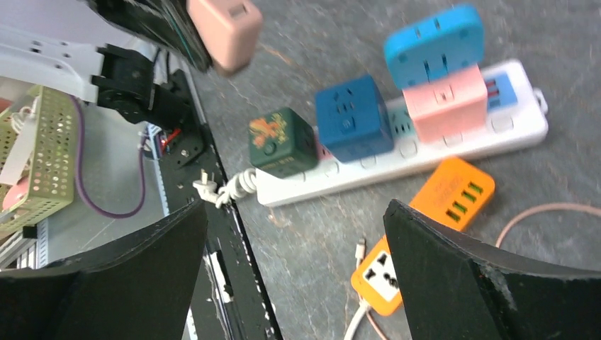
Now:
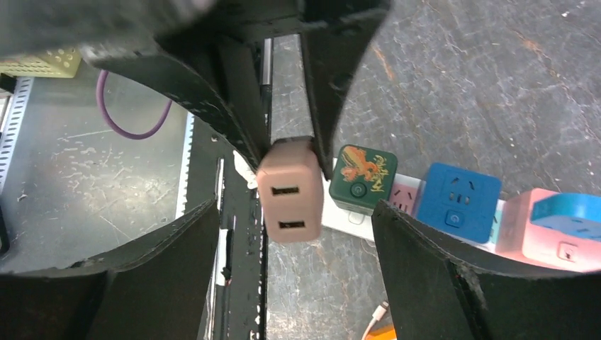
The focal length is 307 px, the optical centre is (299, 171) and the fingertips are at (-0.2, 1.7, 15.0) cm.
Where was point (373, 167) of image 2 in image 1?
[274, 125]
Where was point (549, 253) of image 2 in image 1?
[431, 105]
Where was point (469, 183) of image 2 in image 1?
[347, 91]
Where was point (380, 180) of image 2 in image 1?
[283, 131]
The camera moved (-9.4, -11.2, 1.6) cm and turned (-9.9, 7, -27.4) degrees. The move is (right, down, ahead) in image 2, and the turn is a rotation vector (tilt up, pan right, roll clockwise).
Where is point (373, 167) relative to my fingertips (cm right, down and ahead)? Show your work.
In image 1: (274, 125)
Lens distortion: small
Without the rotation = (274, 125) rotated by (9.9, -7, 27.4) degrees = (274, 54)
Shift in y = 54 − 167 = -113 px
Pixels from centre = 54 − 171 = -117 px
Depth = (focal length × move down − pixels from centre × move ahead) / shift = (307 × (-11.2) − (-117) × 1.6) / (-113) = (-3438.4 − (-187.2)) / (-113) = -3251.2 / (-113) = 28.8 cm
Right of the camera = (x − centre x) × depth / focal length = (373 − 299) × 28.8 / 307 = 6.9 cm
Down from the camera = (y − centre y) × depth / focal length = (167 − 171) × 28.8 / 307 = -0.4 cm
From the fingertips = (right, down, depth) − fingertips = (6.9, -0.4, 28.8) − (-0.2, 1.7, 15.0) = (7.1, -2.1, 13.8) cm
If I closed now, would that point be between the fingertips? no
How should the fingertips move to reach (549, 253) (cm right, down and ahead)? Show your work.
In image 1: (431, 105)
Lens distortion: small
Without the rotation = (431, 105) rotated by (9.9, -7, 27.4) degrees = (421, 114)
Shift in y = 114 − 253 = -139 px
Pixels from centre = 114 − 171 = -57 px
Depth = (focal length × move down − pixels from centre × move ahead) / shift = (307 × (-11.2) − (-57) × 1.6) / (-139) = (-3438.4 − (-91.2)) / (-139) = -3347.2 / (-139) = 24.1 cm
Right of the camera ≈ 19.9 cm
Down from the camera ≈ 6.5 cm
From the fingertips = (right, down, depth) − fingertips = (19.9, 6.5, 24.1) − (-0.2, 1.7, 15.0) = (20.1, 4.8, 9.1) cm
If I closed now, would that point be between the fingertips? no
